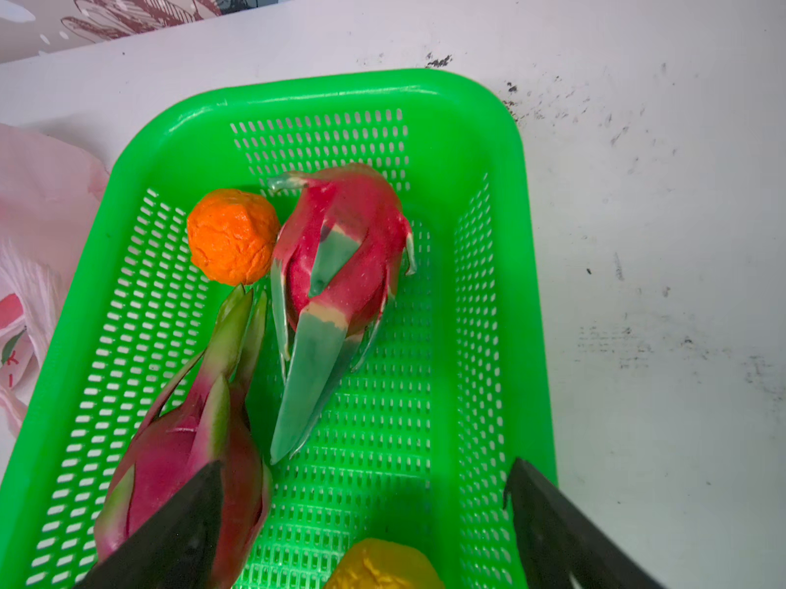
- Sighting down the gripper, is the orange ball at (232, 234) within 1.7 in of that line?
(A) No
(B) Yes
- (A)
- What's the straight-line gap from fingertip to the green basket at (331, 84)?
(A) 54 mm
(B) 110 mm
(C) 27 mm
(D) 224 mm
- (D)
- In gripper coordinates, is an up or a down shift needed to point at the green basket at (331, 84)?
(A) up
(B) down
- (A)
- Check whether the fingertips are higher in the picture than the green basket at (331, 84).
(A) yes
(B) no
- (B)
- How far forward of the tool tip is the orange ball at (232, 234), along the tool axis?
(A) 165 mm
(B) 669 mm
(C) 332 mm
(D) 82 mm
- (A)
